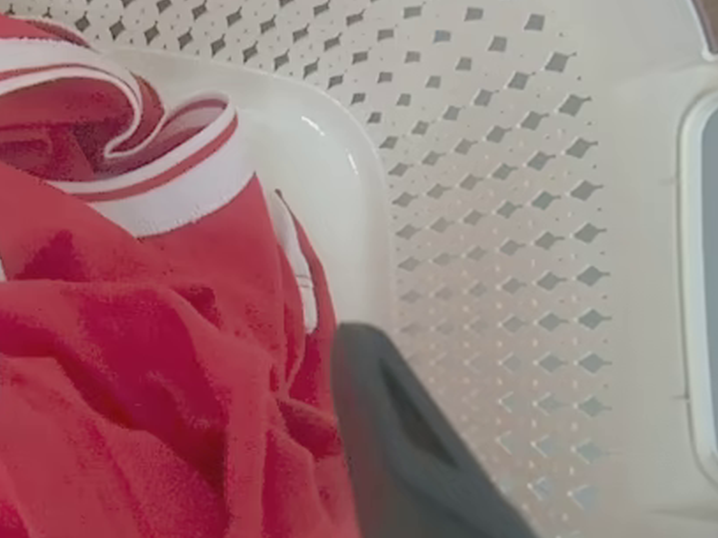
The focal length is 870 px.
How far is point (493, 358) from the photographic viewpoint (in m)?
0.257

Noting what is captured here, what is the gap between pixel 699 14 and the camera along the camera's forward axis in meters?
0.216

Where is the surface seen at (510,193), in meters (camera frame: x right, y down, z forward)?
(0.042, -0.021, 0.258)

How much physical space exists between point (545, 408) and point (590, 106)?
8.0 cm

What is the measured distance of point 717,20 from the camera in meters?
0.213

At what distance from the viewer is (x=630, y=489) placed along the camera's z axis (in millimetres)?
223

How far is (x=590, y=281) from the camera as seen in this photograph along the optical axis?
23.9 cm

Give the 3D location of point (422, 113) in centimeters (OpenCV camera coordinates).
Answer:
(2.0, -4.8, 28.1)

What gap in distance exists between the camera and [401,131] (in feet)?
0.950

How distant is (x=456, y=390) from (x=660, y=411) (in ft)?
0.200

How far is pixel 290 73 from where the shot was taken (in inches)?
12.36

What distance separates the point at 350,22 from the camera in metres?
0.287

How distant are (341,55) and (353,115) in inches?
0.83

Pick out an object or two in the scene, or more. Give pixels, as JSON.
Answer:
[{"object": "clothes", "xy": [124, 441]}]
